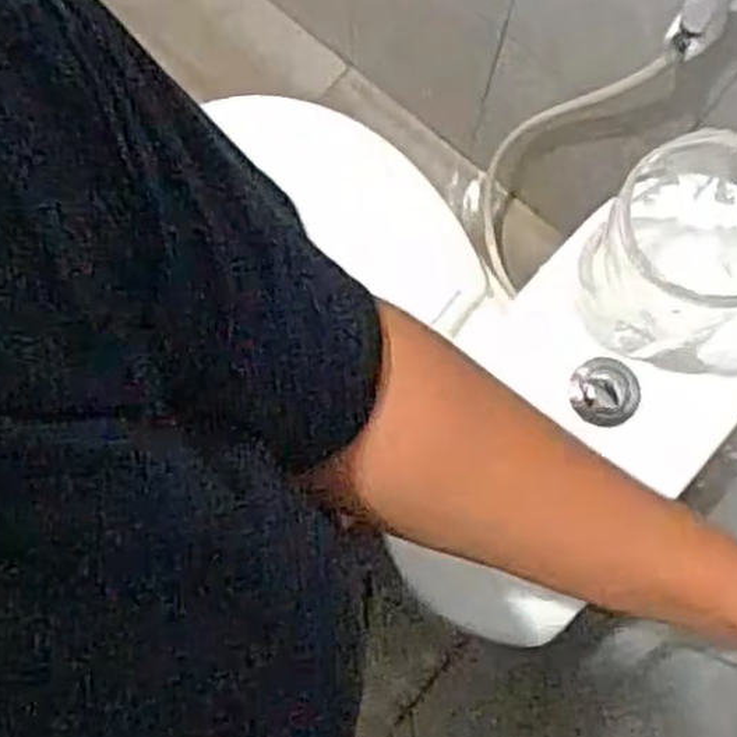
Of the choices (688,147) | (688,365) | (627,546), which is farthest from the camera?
(688,365)

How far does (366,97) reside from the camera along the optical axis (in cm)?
145.4

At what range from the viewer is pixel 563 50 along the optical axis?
108.9cm

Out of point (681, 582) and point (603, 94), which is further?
point (603, 94)

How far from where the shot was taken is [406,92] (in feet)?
4.509

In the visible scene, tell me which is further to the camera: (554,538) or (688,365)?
(688,365)

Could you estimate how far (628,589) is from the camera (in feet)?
1.299

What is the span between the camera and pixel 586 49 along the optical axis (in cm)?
105.7

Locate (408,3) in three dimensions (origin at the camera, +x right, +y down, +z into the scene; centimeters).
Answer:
(5.2, -47.8, 116.7)

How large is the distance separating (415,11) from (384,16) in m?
0.059

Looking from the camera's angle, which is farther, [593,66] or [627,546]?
[593,66]

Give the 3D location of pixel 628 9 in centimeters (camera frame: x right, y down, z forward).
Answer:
(27.1, -37.4, 92.9)

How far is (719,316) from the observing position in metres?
0.602

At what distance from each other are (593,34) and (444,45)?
0.833ft

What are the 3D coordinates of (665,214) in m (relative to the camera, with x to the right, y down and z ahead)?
(0.197, -0.103, 0.598)

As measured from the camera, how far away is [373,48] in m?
1.313

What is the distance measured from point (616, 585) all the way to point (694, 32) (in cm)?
57.1

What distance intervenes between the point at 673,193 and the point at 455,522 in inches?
12.28

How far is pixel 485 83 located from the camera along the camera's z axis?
124.8 centimetres

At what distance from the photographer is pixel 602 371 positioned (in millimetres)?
613

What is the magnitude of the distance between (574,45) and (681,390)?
1.947 feet

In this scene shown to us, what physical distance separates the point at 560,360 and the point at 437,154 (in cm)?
89.5

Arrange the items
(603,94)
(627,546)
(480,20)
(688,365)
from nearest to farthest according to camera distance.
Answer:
(627,546), (688,365), (603,94), (480,20)
